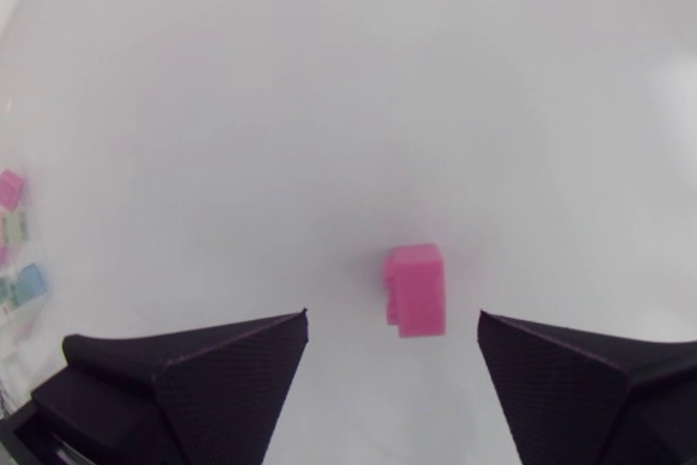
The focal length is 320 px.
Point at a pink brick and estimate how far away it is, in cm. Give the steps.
Pixel: (414, 265)
Edges: (388, 292), (444, 289)
Size in the image = √((444 − 388)² + (292 − 289)²) = 56 px
Physical size ≈ 2.1 cm
Distance from the camera = focal length × physical size / size in the image = 320 × 2.1 / 56 = 12.0 cm
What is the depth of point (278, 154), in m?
0.143
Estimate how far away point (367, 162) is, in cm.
14.3
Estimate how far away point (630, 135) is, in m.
0.136
